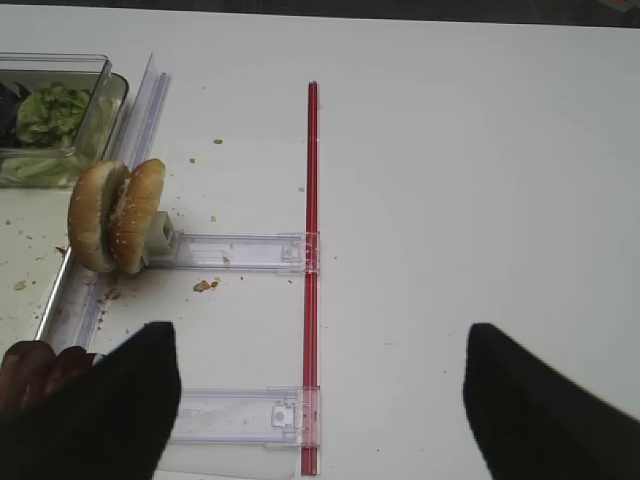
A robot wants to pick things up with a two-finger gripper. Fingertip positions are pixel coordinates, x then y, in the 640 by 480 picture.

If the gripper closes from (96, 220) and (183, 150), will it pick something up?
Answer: No

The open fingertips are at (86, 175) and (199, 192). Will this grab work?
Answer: Yes

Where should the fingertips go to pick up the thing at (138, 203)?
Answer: [[64, 226], [181, 204]]

